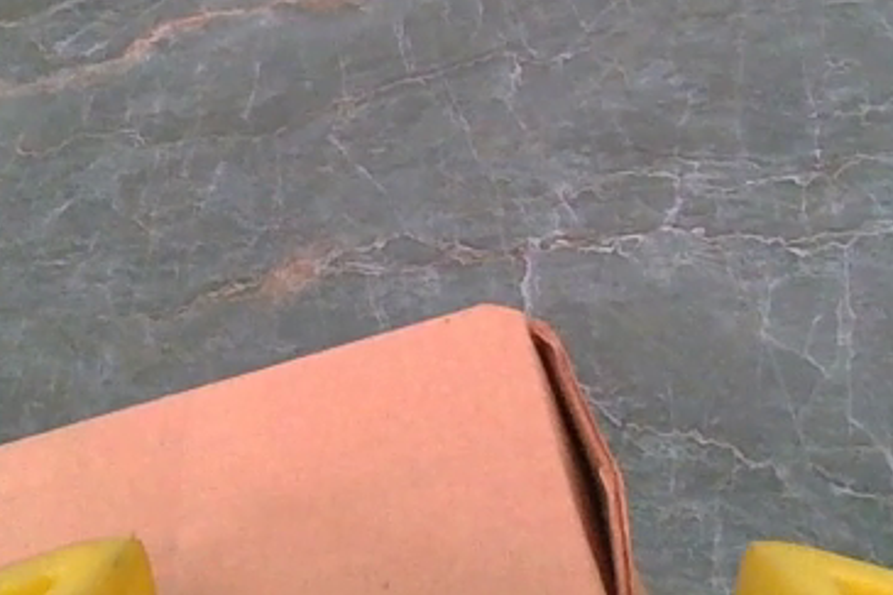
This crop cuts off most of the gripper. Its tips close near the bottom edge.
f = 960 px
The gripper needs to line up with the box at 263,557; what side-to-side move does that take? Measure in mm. Looks like 19 millimeters left.
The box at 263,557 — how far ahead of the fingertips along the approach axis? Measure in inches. Close to 0.2 inches.
